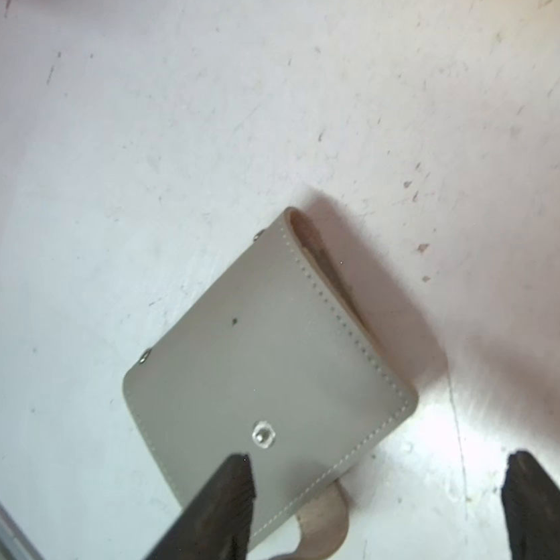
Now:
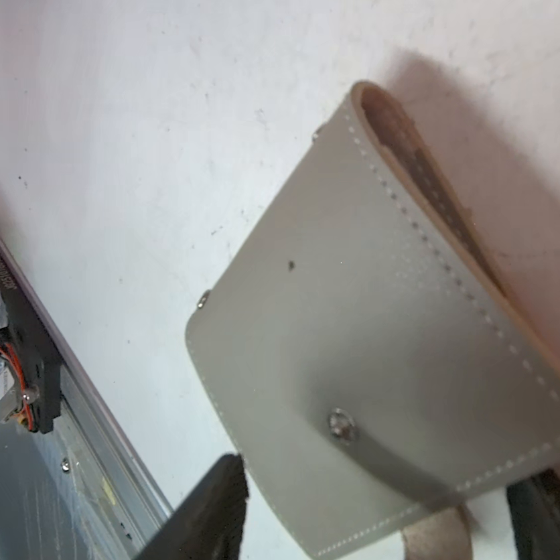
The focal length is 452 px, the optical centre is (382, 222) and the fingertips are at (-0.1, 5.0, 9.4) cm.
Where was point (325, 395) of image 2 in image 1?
[253, 416]
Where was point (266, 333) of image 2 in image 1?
[208, 372]
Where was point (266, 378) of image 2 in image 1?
[204, 408]
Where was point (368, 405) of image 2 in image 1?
[283, 418]
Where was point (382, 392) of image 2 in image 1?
[294, 406]
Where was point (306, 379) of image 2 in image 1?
[238, 406]
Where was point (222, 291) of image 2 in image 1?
[165, 347]
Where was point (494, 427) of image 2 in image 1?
[363, 412]
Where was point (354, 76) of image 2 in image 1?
[282, 200]
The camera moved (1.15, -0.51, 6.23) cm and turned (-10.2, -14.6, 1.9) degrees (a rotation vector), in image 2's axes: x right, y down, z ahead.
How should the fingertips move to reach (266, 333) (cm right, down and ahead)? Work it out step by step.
Match in image 1: (208, 372)
Lens distortion: small
With the camera's turn undone = (208, 372) rotated by (10.2, 14.6, -1.9) degrees = (339, 284)
Parallax in x = 339 - 266 = 73 px
Pixels from centre = 339 - 382 = -43 px
Depth = (focal length * move right - pixels from centre * move ahead) / parallax = (452 * 1.15 - (-43) * 6.23) / 73 = (519.8 - (-267.89)) / 73 = 787.69 / 73 = 10.8 cm
Right of the camera ≈ -2.8 cm
Down from the camera ≈ 2.5 cm
From the fingertips = (right, down, depth) - fingertips = (-2.8, 2.5, 10.8) - (-0.1, 5.0, 9.4) = (-2.7, -2.5, 1.4) cm
Between the fingers? no
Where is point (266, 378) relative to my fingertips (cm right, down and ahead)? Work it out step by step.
Match in image 1: (204, 408)
Lens distortion: small
With the camera's turn undone = (204, 408) rotated by (10.2, 14.6, -1.9) degrees = (338, 314)
Parallax in x = 338 - 266 = 72 px
Pixels from centre = 338 - 382 = -44 px
Depth = (focal length * move right - pixels from centre * move ahead) / parallax = (452 * 1.15 - (-44) * 6.23) / 72 = (519.8 - (-274.12)) / 72 = 793.92 / 72 = 11.0 cm
Right of the camera ≈ -2.8 cm
Down from the camera ≈ 3.6 cm
From the fingertips = (right, down, depth) - fingertips = (-2.8, 3.6, 11.0) - (-0.1, 5.0, 9.4) = (-2.7, -1.4, 1.6) cm
Between the fingers? no
